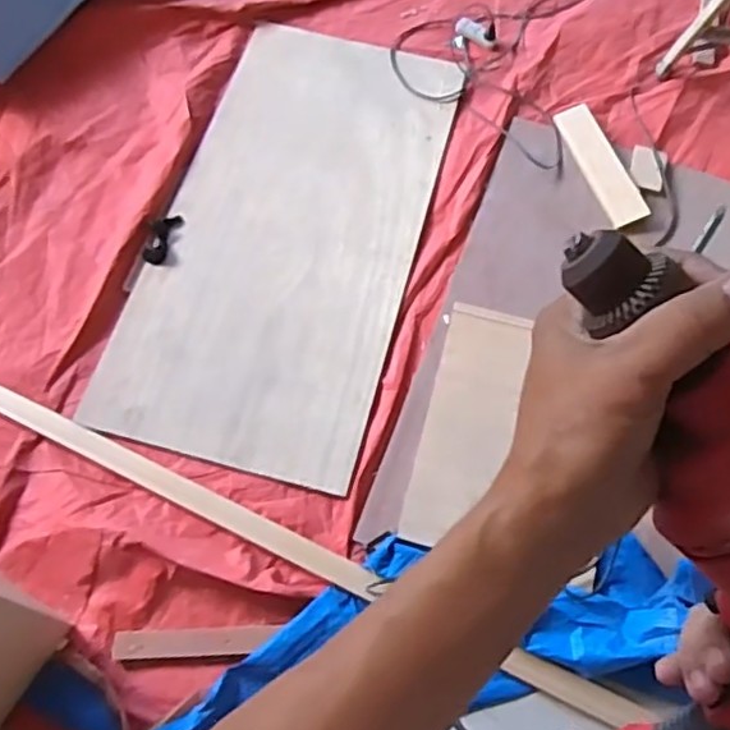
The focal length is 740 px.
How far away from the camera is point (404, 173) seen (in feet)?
5.390

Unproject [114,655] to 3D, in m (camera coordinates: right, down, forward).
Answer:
(-0.412, 0.475, 1.249)

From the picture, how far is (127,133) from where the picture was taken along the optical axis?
168.2 cm

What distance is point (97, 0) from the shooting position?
1742mm

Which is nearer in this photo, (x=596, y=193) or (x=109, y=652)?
(x=109, y=652)

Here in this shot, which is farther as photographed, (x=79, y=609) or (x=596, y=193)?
(x=596, y=193)

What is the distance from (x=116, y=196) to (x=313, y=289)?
51.3cm

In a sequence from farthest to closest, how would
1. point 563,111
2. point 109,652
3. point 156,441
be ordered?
point 563,111 > point 156,441 > point 109,652

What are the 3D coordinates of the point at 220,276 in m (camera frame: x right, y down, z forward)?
(-0.303, -0.187, 1.551)

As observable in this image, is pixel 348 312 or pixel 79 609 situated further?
pixel 348 312

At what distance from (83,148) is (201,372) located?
617 millimetres

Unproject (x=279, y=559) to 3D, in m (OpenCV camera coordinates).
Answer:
(-0.152, 0.343, 1.337)

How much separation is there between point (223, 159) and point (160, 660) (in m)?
1.028

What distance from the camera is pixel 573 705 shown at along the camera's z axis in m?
1.214

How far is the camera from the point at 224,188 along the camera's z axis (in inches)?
63.40

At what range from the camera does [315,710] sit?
30.6 cm

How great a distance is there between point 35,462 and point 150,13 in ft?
3.615

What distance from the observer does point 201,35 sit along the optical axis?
1779 millimetres

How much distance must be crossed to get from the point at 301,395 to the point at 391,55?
88.8cm

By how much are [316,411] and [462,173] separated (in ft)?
2.170

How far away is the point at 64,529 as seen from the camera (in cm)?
131.8

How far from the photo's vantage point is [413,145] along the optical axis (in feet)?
5.474

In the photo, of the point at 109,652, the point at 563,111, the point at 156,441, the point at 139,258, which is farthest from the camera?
the point at 563,111
